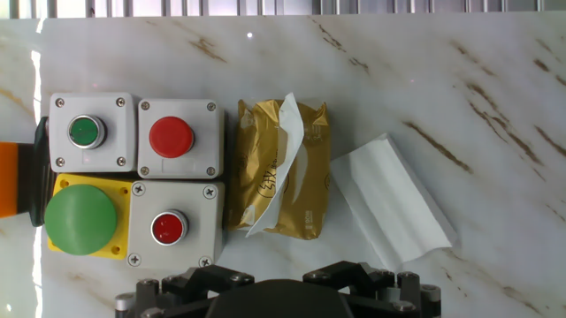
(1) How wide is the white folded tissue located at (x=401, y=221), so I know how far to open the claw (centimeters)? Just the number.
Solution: 7.5
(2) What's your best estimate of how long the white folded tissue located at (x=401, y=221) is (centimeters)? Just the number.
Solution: 12.8
